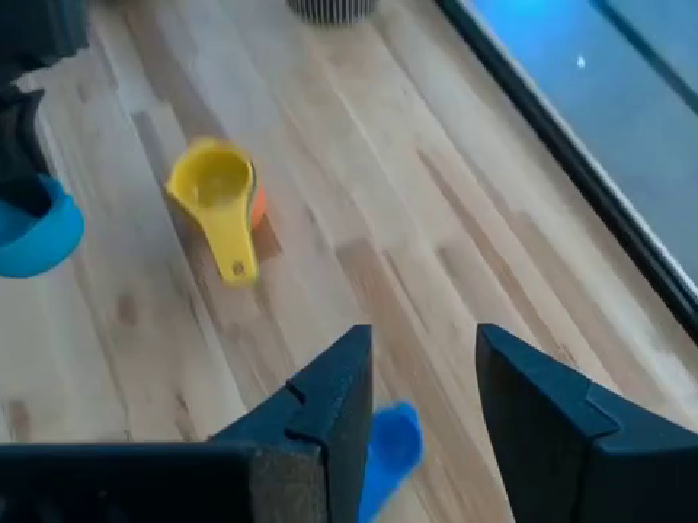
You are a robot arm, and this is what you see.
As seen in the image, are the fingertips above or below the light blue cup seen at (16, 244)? Below
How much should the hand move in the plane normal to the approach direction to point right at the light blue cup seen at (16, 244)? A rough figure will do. Left by 22 cm, down by 3 cm
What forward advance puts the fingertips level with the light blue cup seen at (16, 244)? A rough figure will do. 16 cm
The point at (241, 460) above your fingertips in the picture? No
